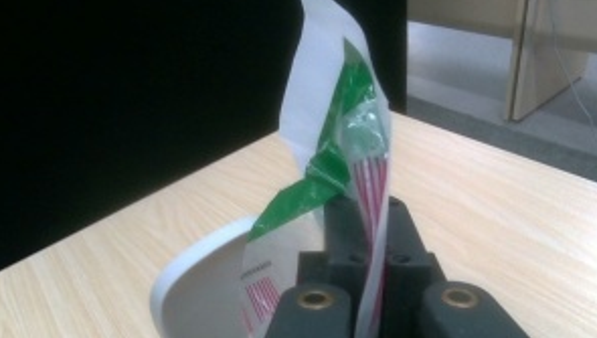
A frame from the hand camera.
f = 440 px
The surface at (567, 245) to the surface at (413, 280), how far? 14.8 inches
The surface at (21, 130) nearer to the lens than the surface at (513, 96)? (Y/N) Y
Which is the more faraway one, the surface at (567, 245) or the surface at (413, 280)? The surface at (567, 245)
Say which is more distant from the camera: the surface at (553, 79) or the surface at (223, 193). The surface at (553, 79)
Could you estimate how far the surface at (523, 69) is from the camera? 61.5 inches
